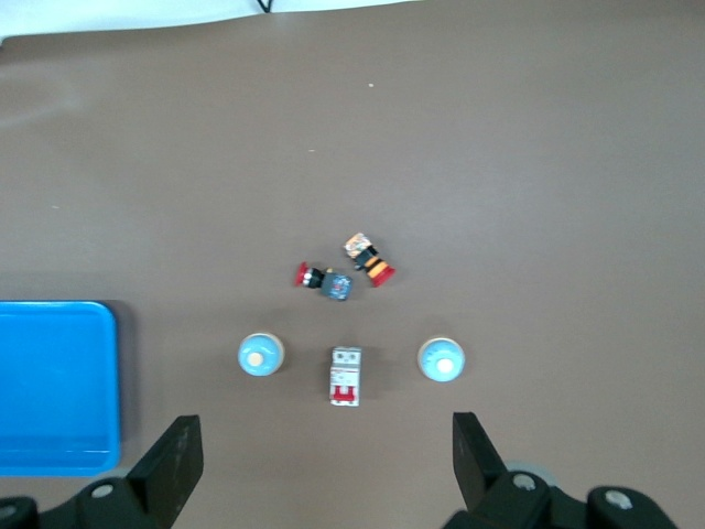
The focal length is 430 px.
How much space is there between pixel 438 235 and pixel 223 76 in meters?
0.396

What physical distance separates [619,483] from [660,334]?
22.6 cm

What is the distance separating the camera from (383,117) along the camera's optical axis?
61.8cm

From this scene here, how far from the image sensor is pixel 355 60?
2.023ft

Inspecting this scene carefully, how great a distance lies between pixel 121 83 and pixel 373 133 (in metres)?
0.389

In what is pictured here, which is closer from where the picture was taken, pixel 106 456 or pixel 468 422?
pixel 468 422

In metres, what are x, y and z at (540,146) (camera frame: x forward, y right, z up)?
(0.607, 0.265, 0.172)

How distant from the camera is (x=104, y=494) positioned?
10.1 cm

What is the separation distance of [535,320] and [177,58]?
65.4cm

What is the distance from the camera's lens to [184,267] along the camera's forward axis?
0.643 metres

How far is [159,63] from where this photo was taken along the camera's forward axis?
63.3 centimetres

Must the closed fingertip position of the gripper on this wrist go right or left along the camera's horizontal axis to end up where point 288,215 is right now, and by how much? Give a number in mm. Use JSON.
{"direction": "left", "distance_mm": 88}

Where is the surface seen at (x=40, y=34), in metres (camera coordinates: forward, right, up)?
(0.641, -0.477, 0.351)

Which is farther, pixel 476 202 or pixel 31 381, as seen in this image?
pixel 31 381

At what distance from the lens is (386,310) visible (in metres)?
0.629

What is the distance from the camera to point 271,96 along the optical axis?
2.051 ft

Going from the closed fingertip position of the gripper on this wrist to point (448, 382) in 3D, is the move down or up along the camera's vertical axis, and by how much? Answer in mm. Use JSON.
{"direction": "down", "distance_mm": 113}

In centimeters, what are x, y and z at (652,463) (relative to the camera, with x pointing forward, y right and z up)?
(61.5, 43.3, -28.7)

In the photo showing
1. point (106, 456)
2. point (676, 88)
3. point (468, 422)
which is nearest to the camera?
point (468, 422)

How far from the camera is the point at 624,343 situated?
2.003 feet

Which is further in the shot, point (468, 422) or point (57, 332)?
point (57, 332)

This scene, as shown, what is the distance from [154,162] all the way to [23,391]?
414 millimetres

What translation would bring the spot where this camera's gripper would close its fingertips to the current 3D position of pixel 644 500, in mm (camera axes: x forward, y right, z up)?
(-69, 76, 7)

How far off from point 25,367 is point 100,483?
0.721 meters

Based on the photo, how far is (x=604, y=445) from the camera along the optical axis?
2.027 feet

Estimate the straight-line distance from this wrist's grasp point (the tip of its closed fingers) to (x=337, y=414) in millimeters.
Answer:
503

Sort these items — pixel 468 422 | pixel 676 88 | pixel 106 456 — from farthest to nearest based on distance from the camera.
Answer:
pixel 106 456 → pixel 676 88 → pixel 468 422
